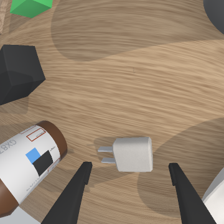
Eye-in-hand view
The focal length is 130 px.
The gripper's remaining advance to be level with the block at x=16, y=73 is 0.014 meters.
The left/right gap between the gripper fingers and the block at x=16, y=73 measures 0.095 meters to the left.
